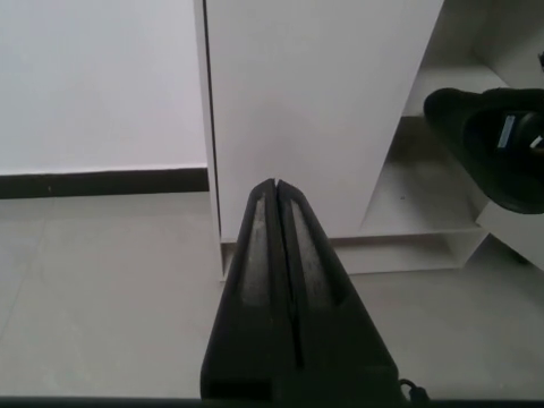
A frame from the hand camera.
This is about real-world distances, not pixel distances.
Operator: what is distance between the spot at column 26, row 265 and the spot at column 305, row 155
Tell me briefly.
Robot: About 45.8 cm apart.
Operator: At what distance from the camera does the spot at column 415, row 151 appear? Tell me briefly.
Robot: Estimated at 60.2 cm.
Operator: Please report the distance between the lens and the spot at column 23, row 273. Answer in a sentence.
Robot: The camera is 52.1 cm from the spot at column 23, row 273.
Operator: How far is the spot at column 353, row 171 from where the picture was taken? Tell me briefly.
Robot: 40.6 cm.
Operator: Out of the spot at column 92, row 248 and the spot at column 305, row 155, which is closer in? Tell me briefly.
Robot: That would be the spot at column 305, row 155.
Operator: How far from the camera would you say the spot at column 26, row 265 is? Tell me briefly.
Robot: 53.0 cm from the camera.
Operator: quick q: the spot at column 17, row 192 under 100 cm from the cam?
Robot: Yes.
